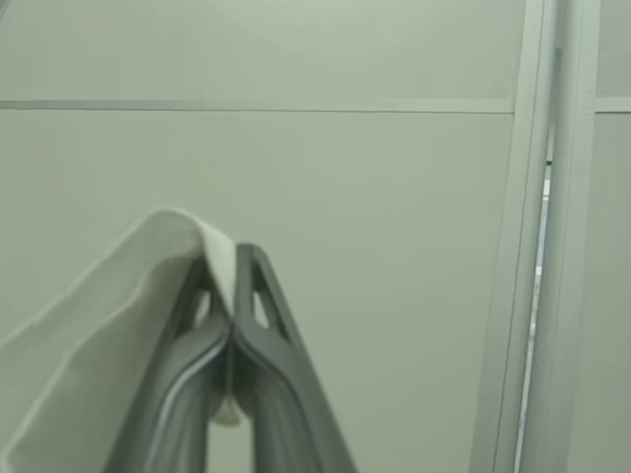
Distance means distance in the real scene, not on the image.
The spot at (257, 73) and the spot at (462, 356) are 464 mm apart.
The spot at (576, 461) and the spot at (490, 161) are 316 mm apart.
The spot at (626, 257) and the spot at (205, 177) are 485 mm apart.
